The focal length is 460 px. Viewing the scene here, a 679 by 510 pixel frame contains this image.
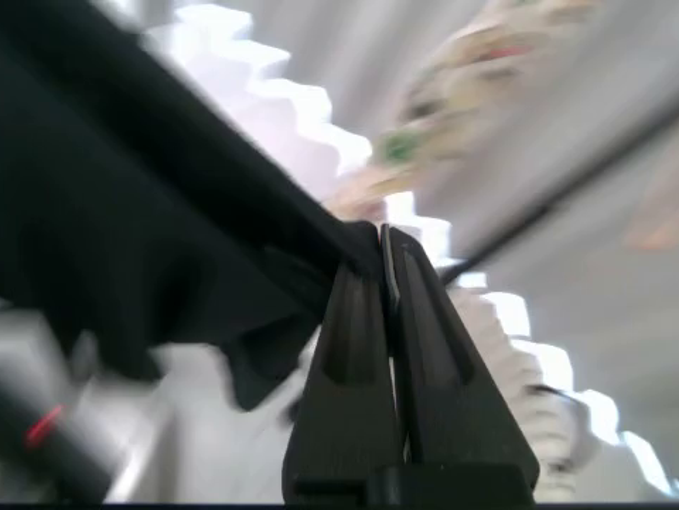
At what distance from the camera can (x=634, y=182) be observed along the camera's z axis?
1.047 metres

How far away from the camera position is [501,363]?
35.66 inches

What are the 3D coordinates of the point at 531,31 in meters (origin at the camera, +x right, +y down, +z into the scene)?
(0.206, -0.240, 0.491)

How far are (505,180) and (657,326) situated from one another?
1.809 feet

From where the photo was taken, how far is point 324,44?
1.386 metres

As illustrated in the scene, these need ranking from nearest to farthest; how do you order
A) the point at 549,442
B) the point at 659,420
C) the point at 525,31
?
the point at 525,31, the point at 549,442, the point at 659,420

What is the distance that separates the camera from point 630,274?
3.854 feet

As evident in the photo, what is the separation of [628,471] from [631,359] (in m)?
0.397

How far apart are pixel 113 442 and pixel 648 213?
119.1cm

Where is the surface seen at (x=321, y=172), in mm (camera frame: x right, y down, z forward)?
(-56, -257, 1420)

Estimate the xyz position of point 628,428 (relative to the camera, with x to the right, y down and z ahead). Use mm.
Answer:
(918, 551, 1446)

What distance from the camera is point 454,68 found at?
52.4cm

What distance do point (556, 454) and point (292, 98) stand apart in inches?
48.55

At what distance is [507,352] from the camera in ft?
2.906

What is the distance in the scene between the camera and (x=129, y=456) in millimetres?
681

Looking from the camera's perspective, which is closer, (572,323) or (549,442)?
(549,442)

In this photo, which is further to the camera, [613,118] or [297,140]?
[297,140]

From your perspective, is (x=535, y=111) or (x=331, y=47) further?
(x=331, y=47)

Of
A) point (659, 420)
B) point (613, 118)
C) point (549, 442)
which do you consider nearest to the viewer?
point (549, 442)

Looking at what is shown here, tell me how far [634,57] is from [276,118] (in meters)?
0.951

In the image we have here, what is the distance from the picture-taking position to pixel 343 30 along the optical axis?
132.7 centimetres

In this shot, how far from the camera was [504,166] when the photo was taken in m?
1.244

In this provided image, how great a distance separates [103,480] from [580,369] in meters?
1.355
